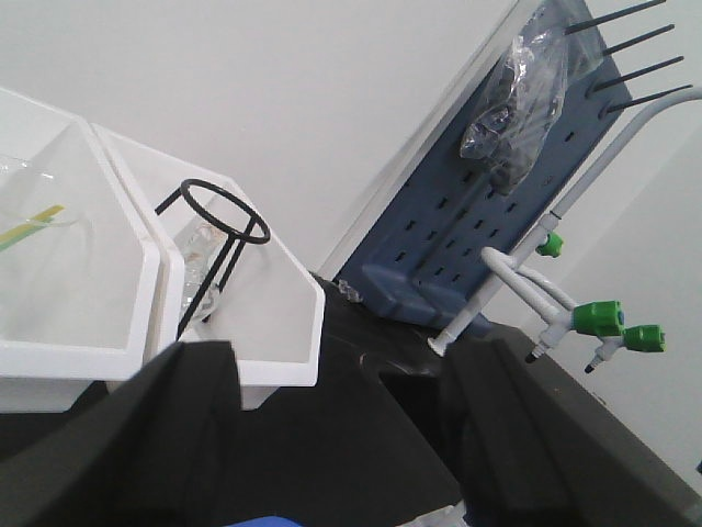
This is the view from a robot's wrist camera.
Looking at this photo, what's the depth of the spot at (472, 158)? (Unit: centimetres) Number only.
72.8
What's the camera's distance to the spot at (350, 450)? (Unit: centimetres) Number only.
49.8
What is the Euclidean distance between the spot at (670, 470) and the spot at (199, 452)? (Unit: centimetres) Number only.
140.4
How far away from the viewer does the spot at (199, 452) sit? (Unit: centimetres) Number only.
8.1
